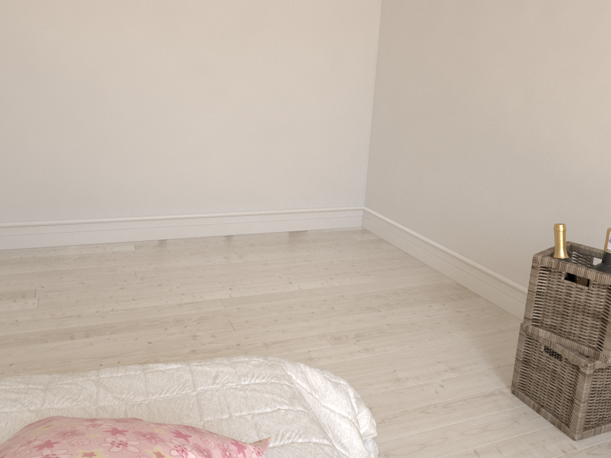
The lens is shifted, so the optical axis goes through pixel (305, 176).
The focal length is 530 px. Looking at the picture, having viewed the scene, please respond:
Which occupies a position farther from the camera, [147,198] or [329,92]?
[329,92]

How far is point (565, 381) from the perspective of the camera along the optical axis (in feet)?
5.50

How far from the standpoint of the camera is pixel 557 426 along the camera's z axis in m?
1.70

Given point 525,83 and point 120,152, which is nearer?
point 525,83

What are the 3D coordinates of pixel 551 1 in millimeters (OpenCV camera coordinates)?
(1074, -764, 2303)

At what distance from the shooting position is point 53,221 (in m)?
3.03

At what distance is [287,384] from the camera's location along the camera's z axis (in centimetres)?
99

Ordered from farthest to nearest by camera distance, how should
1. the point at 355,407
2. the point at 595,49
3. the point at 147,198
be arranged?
1. the point at 147,198
2. the point at 595,49
3. the point at 355,407

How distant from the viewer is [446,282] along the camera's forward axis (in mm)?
2877

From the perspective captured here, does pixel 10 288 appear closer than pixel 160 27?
Yes

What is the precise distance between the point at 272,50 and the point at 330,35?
423 millimetres

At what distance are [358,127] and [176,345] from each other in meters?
2.11

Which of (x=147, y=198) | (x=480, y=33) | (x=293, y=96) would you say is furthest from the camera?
(x=293, y=96)

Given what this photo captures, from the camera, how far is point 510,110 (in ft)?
8.30

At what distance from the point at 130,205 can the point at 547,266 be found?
2.37m

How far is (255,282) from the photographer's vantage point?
8.93 feet

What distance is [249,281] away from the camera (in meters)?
2.73

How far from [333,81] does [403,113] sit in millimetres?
529

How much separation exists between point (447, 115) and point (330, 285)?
115cm

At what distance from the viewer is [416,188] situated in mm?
3252

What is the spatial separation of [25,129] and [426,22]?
2361mm

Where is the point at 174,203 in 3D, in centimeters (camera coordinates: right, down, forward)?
(-82, 17, 330)

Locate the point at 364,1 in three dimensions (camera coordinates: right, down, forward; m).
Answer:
(0.39, -1.17, 3.53)
